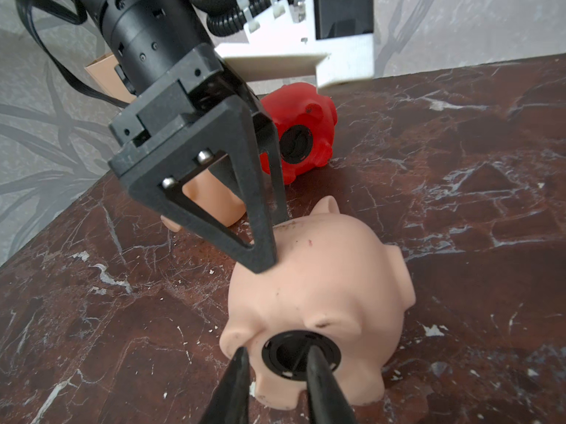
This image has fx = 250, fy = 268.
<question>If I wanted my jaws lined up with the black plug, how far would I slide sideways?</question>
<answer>0.4 centimetres right</answer>
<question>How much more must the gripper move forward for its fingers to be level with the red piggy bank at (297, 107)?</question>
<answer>23.4 centimetres</answer>
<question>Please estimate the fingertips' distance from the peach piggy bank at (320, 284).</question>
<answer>3.9 centimetres</answer>
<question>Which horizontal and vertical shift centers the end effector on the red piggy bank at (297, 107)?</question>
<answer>2.2 centimetres right, 6.5 centimetres up</answer>
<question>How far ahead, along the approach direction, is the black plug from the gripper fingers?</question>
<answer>2.3 centimetres</answer>
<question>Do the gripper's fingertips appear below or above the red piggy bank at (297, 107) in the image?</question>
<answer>below</answer>
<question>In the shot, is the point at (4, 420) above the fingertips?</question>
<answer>no</answer>
